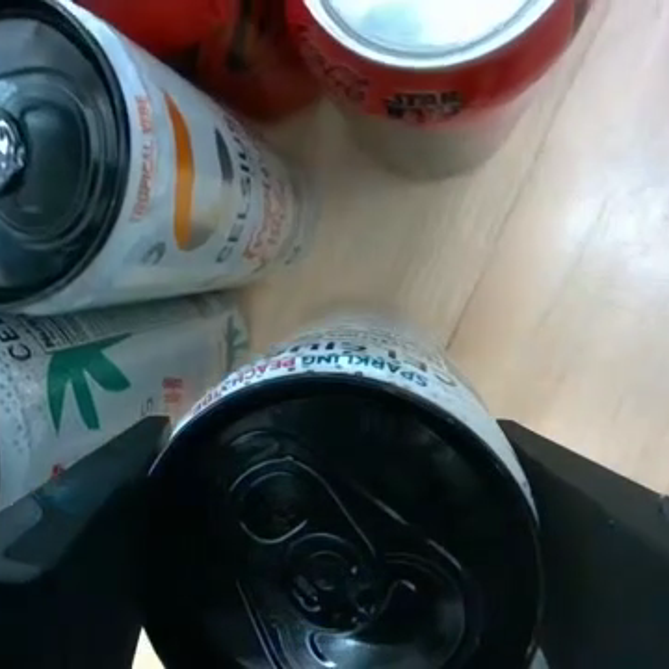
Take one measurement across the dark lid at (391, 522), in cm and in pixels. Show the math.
Actual size ≈ 5.1 cm
Edge pixels: (149, 522), (536, 522)
Size in pixels = 536 − 149 = 387 px
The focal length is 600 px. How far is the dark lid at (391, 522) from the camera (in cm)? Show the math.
Distance = focal length × actual size ÷ size in pixels = 600 × 5.1 ÷ 387 = 7.9 cm
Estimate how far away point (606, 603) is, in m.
0.071
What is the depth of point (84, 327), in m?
0.139
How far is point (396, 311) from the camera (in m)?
0.237
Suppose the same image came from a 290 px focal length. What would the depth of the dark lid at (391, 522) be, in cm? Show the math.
Distance = focal length × actual size ÷ size in pixels = 290 × 5.1 ÷ 387 = 3.8 cm
